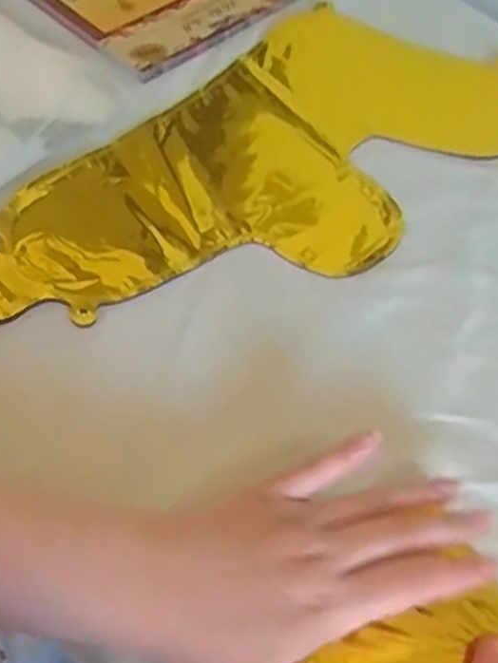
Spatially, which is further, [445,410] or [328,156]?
[328,156]

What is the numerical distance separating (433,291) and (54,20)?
36.2cm

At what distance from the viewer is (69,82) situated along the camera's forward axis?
54.7 cm

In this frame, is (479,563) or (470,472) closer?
(479,563)

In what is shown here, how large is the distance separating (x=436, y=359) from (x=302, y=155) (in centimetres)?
19.1

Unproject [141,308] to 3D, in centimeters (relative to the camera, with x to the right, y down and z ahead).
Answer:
(-6.4, -1.4, 44.1)

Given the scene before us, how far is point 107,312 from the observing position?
0.438 meters

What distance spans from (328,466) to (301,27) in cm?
41.6

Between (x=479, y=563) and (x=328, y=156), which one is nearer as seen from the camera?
(x=479, y=563)

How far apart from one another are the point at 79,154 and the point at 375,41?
26.1 centimetres

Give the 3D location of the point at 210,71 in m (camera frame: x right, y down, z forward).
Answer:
(-0.030, -0.202, 0.592)

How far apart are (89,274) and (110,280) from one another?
14 mm

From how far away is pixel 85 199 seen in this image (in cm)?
48.0

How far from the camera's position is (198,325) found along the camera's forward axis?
0.434 m

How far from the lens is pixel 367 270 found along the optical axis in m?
0.480

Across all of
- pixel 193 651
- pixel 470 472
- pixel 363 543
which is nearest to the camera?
pixel 193 651

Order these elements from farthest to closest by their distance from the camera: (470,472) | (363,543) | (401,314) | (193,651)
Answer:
(401,314) > (470,472) > (363,543) > (193,651)

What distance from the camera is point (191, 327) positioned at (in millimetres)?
434

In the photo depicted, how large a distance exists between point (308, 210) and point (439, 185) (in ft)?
0.317

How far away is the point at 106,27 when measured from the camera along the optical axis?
1.976ft

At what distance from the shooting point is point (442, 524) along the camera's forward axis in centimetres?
35.8

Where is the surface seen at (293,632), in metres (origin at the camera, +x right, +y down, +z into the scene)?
(0.019, 0.128, 0.316)

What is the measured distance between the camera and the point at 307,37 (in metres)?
0.620
